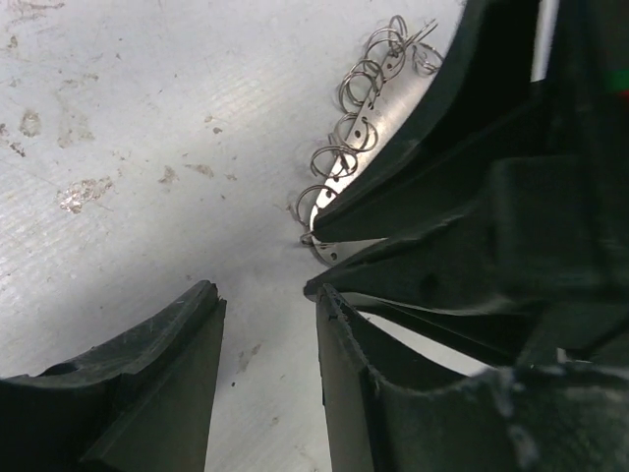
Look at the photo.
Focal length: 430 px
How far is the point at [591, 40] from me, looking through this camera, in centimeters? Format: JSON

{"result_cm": 7.6}

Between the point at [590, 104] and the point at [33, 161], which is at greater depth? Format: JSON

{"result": "point at [33, 161]"}

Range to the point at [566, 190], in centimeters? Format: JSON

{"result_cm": 7.6}

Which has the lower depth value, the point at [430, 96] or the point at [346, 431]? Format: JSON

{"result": "point at [346, 431]"}

